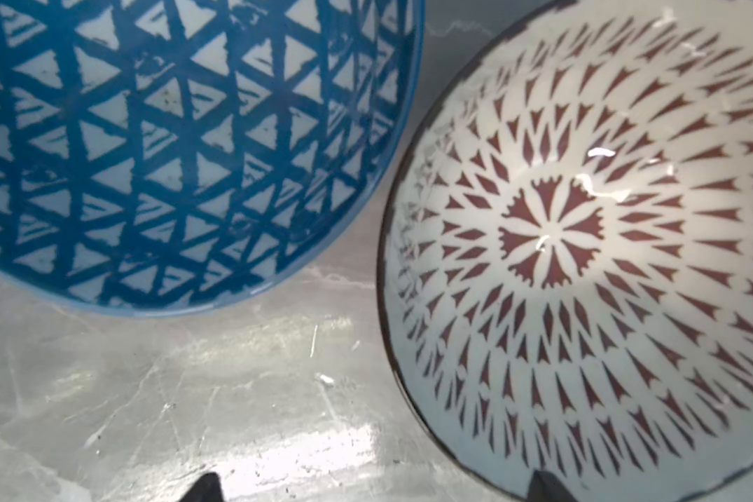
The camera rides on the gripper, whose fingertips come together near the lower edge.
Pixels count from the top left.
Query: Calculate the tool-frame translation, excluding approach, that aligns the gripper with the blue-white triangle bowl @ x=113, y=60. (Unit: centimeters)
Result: Move the gripper 7.3 cm left and 6.7 cm up.
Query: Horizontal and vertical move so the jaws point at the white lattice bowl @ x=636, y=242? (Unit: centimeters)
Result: Jog 8.3 cm right and 1.7 cm up.
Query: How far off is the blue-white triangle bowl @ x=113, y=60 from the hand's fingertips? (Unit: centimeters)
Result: Looks like 12.6 cm.
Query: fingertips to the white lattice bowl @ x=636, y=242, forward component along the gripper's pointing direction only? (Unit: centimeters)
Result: Still 6.7 cm.
